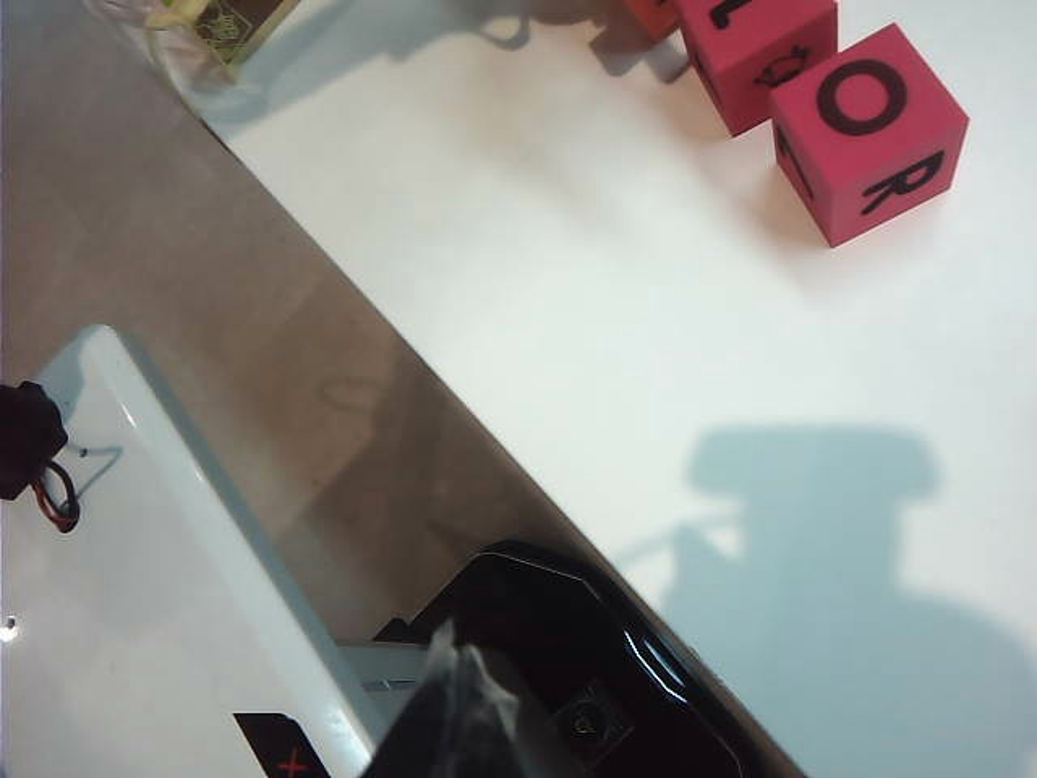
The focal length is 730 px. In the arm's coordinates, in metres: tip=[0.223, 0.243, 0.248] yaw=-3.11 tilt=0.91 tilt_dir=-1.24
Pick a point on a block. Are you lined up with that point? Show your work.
Block: pixel (869, 128)
Spot straight below the gripper: (708, 643)
Gap right in the image ≈ 0.074 m
Gap up in the image ≈ 0.180 m
Image right, in the arm's axes = (cos(yaw), sin(yaw)) = (cos(-3.11), sin(-3.11)) = (-1.000, -0.032)
Image up, in the arm's axes = (-sin(yaw), cos(yaw)) = (0.032, -1.000)
Move = gap right × image right + gap up × image up = 0.074 × (-1.000, -0.032) + 0.180 × (0.032, -1.000) = (-0.068, -0.182) m
Goal = tip + move = (0.223, 0.243) + (-0.068, -0.182) = (0.155, 0.061) m
Distance to move = √((-0.068)² + (-0.182)²) = 0.194 m
Lined up (within 0.02 m)? 0.194 ≥ 0.02, so no
